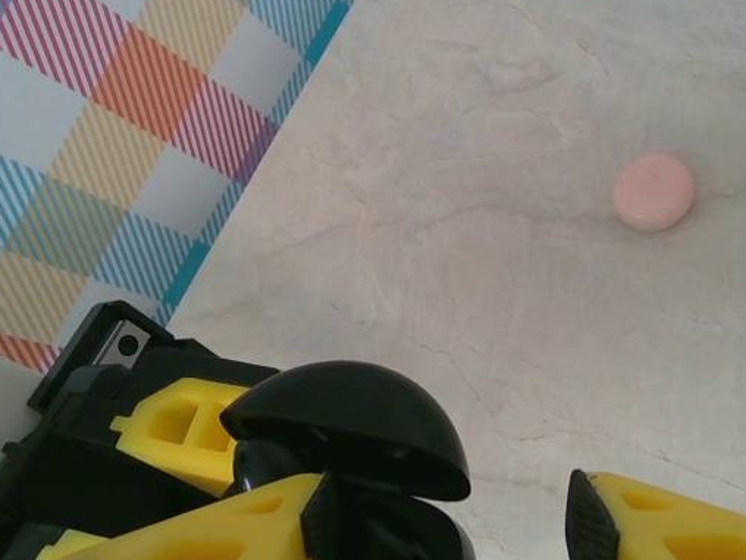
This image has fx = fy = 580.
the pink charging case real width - 4.9 centimeters
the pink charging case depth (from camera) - 35.4 centimeters
